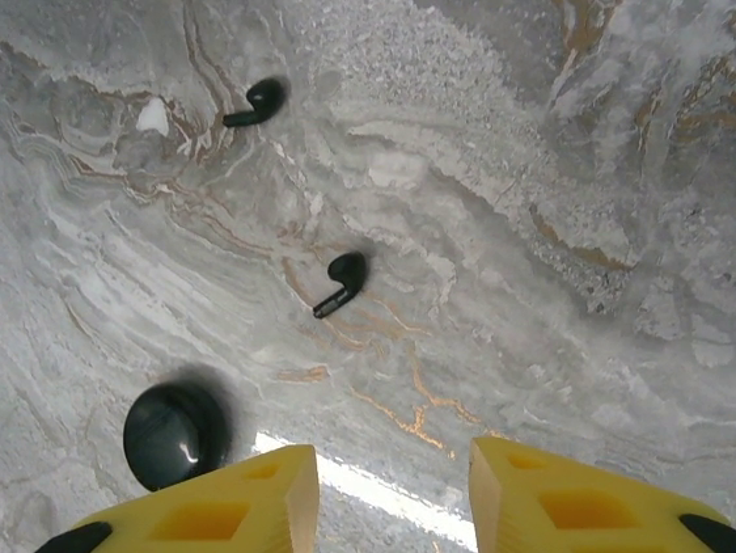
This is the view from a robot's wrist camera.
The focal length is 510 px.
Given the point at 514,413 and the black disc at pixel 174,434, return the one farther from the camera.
the black disc at pixel 174,434
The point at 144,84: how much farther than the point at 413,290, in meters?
0.061 meters
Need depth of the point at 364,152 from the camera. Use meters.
0.208 meters
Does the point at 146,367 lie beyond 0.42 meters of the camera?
no
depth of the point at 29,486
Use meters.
0.279 meters
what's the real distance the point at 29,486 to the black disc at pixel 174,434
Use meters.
0.126 meters
